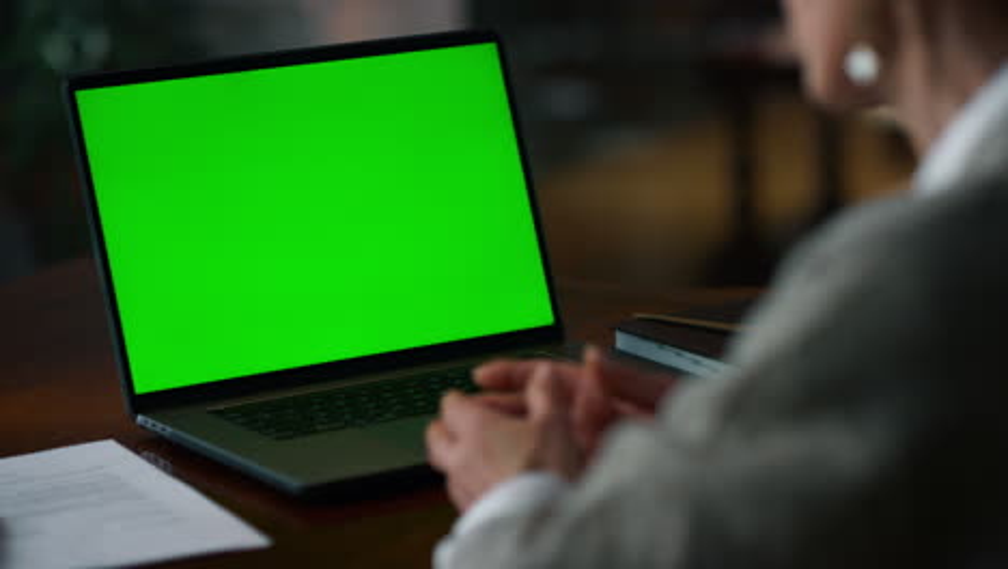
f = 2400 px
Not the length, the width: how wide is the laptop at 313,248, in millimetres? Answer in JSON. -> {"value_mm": 334}
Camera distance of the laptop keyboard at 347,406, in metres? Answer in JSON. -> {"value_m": 1.738}
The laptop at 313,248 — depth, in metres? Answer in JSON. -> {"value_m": 1.838}
